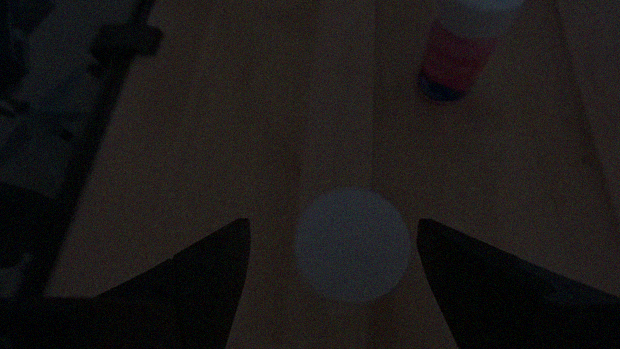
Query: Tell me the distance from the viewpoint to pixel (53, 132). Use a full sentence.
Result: The depth of pixel (53, 132) is 1186 mm.
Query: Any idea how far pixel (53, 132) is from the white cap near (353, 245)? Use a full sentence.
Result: Measured in 3D, the distance from pixel (53, 132) to the white cap near (353, 245) is 1466 mm.
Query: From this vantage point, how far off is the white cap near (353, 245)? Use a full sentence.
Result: The white cap near (353, 245) is at a depth of 121 mm.
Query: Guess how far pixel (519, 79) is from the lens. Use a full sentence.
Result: Measured from the camera, pixel (519, 79) is 218 mm away.
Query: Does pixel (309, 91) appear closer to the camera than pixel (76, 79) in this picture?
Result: Yes.
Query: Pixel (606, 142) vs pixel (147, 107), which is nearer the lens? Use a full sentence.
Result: The nearer to the camera, of pixel (606, 142) and pixel (147, 107), is pixel (606, 142).
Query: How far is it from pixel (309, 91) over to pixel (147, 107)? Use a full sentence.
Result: Measured in 3D, the distance from pixel (309, 91) to pixel (147, 107) is 125 mm.
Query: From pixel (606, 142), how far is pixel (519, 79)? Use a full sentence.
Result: The distance from pixel (606, 142) to pixel (519, 79) is 66 mm.
